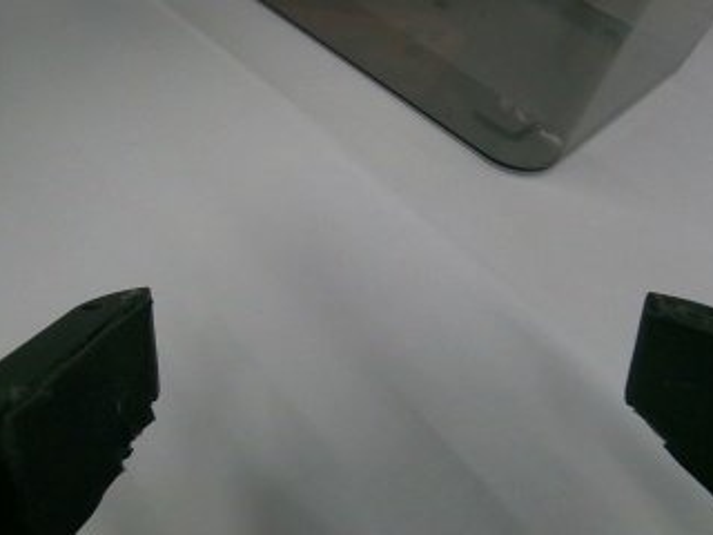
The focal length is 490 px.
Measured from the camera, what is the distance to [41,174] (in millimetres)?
166

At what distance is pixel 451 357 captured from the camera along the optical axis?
0.144m

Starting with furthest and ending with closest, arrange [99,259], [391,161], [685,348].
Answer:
[391,161] → [99,259] → [685,348]

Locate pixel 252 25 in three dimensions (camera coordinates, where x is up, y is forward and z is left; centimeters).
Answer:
(11.8, 23.5, 5.1)

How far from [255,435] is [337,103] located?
0.463 feet

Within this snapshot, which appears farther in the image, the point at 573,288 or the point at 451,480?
the point at 573,288

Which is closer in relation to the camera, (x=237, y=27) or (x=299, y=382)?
(x=299, y=382)

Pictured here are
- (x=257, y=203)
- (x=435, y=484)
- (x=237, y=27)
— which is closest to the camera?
(x=435, y=484)

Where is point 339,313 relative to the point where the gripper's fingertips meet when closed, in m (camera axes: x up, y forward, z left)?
(-0.007, 0.035, 0.011)

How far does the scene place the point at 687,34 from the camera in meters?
0.275

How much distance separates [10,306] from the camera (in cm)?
13.7

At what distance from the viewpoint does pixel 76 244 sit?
15.2cm

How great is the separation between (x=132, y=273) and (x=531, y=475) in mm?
128

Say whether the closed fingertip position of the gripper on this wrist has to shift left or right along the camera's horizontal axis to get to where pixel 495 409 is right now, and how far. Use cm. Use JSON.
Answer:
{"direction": "right", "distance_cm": 3.3}

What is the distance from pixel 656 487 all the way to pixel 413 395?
0.221 ft

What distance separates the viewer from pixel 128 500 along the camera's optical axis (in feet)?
0.368

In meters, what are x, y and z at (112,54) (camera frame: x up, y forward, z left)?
(0.094, 0.210, 0.108)

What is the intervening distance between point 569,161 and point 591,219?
3.2cm

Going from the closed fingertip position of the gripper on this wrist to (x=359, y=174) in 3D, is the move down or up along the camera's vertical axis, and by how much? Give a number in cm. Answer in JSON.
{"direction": "up", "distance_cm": 4.1}

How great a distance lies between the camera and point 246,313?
144mm

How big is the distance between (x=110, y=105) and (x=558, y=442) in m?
0.199

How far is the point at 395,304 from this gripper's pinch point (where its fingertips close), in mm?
41

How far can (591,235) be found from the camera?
0.590ft

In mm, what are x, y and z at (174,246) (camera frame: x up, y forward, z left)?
(7, 155, 59)

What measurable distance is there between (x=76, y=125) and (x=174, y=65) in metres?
0.052

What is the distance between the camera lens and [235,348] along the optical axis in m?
0.137
